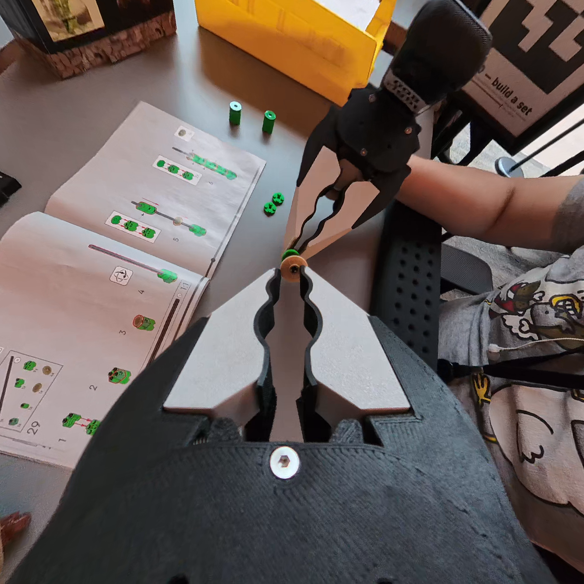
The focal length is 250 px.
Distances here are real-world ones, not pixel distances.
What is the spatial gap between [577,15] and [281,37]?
0.426 meters

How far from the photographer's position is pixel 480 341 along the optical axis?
1.106ft

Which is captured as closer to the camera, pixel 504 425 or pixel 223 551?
pixel 223 551

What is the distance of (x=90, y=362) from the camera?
0.224 meters

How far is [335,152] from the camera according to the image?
0.708ft

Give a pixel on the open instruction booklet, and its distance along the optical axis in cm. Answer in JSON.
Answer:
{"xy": [126, 252], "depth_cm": 24.9}

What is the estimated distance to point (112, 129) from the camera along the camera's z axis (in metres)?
0.298

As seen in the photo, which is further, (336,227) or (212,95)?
(212,95)

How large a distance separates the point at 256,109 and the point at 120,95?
178 millimetres

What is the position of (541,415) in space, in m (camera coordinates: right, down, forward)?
(0.262, 0.130, 0.257)

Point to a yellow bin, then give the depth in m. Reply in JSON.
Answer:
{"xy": [284, 41], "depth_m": 0.369}

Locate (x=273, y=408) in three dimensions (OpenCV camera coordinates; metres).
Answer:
(-0.019, 0.122, 0.255)

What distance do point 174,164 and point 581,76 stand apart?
24.73 inches

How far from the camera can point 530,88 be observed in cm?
42.6

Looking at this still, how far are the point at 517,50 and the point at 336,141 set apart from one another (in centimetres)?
47.9

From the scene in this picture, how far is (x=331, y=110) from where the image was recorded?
0.206m

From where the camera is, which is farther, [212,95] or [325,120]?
[212,95]

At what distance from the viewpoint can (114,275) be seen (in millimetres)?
236

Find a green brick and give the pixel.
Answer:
(290, 253)

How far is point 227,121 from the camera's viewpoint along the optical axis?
35.0 centimetres
